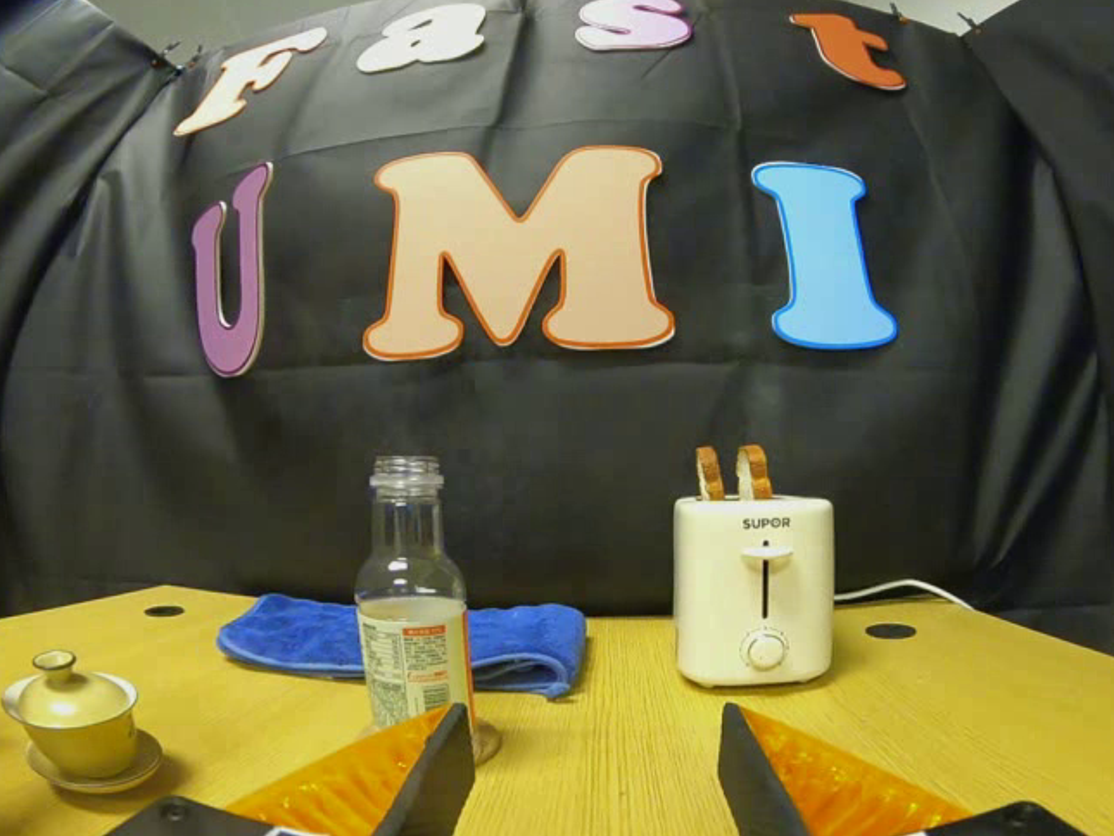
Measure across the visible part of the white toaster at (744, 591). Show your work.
True size ≈ 12.4 cm
Endpoints: (674, 591), (833, 591)
Size in the image = 833 - 674 = 159 px
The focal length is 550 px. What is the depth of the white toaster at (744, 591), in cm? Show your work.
Distance from the camera = focal length · true size / size in the image = 550 · 12.4 / 159 = 42.9 cm
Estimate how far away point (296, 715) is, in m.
0.327
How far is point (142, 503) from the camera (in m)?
0.660
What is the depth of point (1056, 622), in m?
0.494
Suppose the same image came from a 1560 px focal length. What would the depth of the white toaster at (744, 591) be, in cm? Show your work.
Distance from the camera = focal length · true size / size in the image = 1560 · 12.4 / 159 = 121.7 cm
